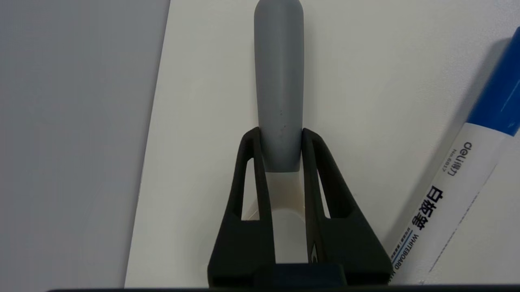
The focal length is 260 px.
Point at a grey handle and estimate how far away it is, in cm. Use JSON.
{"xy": [278, 13], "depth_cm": 10.9}
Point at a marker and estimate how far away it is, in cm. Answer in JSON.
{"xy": [490, 128], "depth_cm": 9.9}
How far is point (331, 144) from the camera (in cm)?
14.4
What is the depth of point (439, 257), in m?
0.123
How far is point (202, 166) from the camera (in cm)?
18.8
